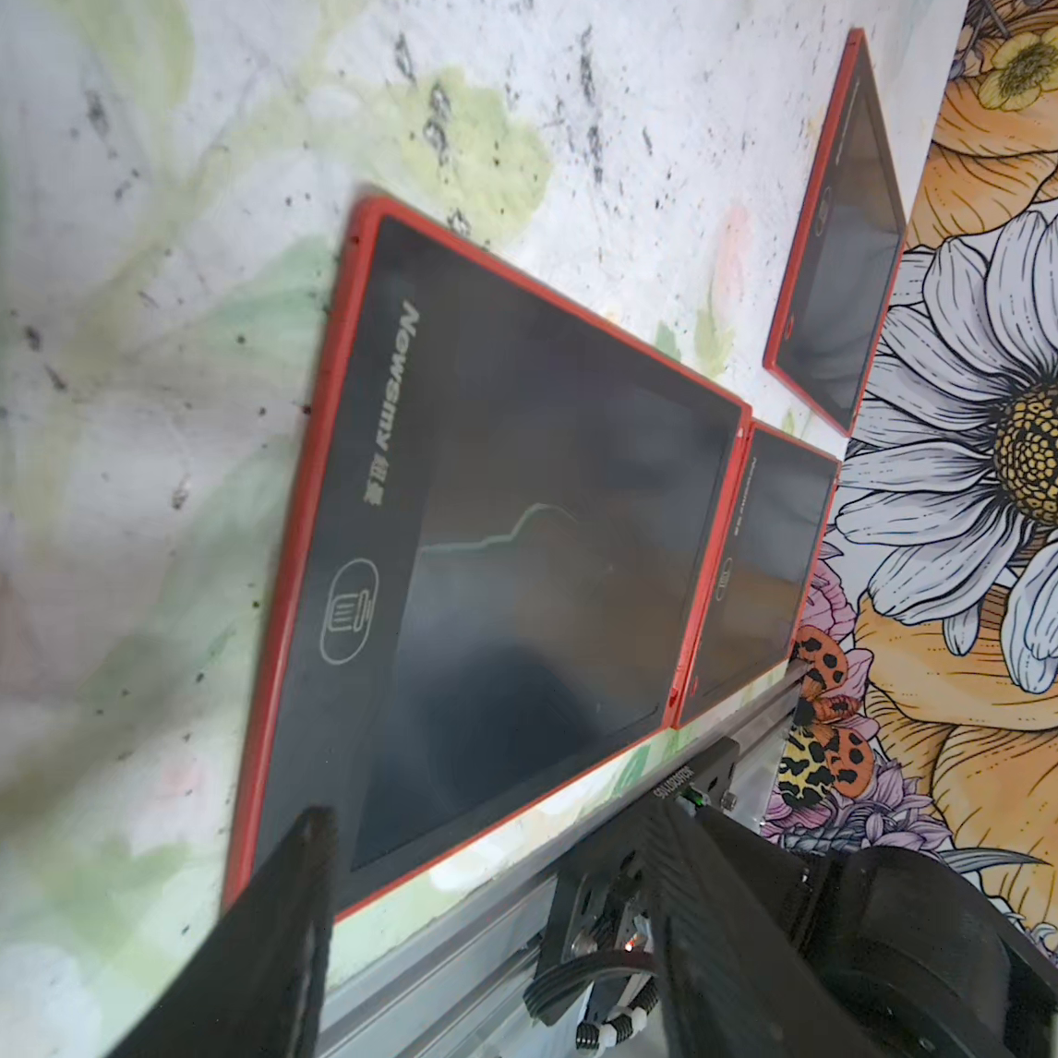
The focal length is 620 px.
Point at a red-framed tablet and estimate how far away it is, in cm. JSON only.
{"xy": [496, 582], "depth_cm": 16.3}
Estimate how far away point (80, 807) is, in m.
0.10
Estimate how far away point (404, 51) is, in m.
0.11
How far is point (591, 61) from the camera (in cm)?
14.8
